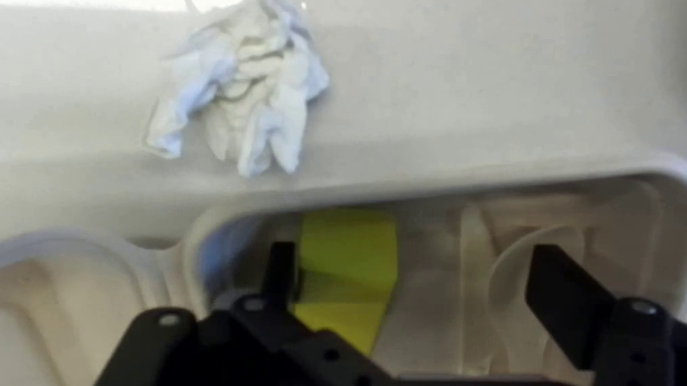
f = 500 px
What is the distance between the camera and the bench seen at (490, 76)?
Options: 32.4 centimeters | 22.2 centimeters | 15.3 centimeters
15.3 centimeters
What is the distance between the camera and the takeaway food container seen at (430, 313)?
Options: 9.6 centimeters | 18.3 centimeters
18.3 centimeters
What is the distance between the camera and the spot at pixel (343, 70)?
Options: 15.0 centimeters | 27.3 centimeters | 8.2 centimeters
15.0 centimeters
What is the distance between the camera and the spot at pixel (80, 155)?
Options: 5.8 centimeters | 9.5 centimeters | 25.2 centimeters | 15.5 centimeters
15.5 centimeters
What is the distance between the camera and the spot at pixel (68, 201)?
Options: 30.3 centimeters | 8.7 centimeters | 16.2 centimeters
16.2 centimeters
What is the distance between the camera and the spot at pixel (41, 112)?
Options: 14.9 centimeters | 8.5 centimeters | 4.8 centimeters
14.9 centimeters
